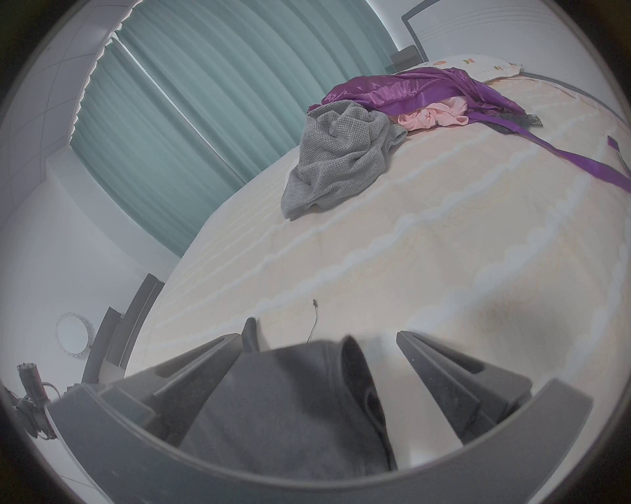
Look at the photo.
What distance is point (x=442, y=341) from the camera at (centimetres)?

About 7.7 centimetres from the camera.

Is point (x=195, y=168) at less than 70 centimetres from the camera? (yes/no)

no

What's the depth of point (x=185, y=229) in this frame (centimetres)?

The depth is 180.5 centimetres.

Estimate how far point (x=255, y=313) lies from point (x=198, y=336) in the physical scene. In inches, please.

I get 5.7 inches.

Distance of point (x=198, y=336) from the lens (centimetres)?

It's roughly 22.8 centimetres from the lens.

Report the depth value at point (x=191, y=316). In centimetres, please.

Maybe 29.2 centimetres.

